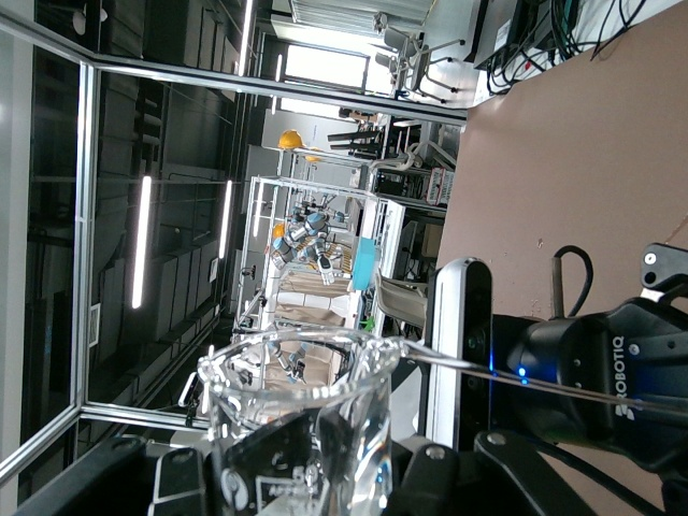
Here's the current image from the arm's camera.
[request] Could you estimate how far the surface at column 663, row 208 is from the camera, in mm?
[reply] Around 461 millimeters.
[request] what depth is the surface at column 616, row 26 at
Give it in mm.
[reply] Around 605 millimeters.
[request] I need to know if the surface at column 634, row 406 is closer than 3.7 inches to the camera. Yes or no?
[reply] No.
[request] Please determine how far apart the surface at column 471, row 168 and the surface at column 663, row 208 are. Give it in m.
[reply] Around 0.722 meters.
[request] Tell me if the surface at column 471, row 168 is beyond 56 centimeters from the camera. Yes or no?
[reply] Yes.
